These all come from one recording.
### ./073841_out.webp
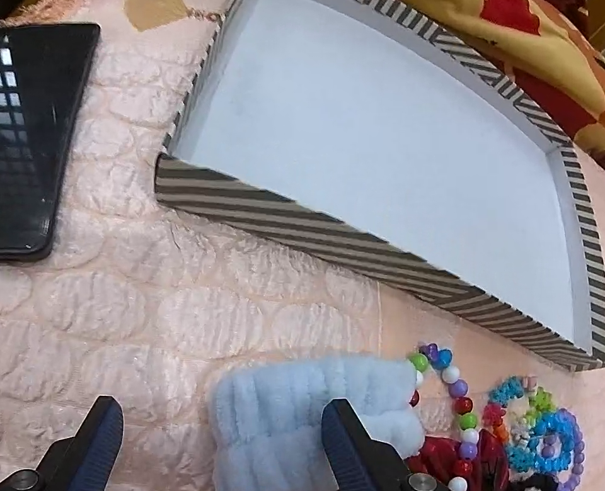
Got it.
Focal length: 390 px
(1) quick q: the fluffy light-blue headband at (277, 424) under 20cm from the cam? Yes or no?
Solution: yes
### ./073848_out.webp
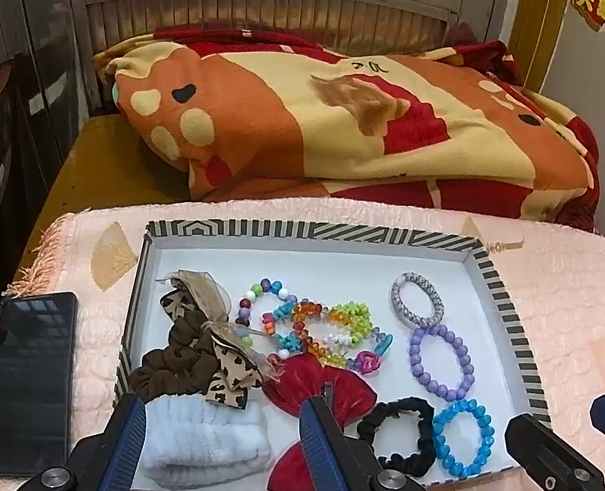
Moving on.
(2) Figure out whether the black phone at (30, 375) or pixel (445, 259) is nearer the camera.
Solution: the black phone at (30, 375)
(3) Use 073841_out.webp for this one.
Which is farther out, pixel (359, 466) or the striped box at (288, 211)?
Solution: the striped box at (288, 211)
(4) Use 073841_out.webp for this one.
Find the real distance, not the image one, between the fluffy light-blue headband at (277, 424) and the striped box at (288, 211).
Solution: 7.6cm
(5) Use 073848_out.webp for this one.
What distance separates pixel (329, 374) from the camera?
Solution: 26.3cm
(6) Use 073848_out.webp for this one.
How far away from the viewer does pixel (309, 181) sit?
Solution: 40.0cm
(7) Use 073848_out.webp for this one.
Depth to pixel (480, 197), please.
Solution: 43.5cm
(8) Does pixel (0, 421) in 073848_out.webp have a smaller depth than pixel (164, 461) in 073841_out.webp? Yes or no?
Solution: no
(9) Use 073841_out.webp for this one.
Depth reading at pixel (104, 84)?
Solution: 17.4cm
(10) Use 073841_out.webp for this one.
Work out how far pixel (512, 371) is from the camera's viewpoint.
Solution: 20.7cm
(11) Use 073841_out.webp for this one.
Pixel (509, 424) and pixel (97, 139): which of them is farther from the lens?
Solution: pixel (509, 424)
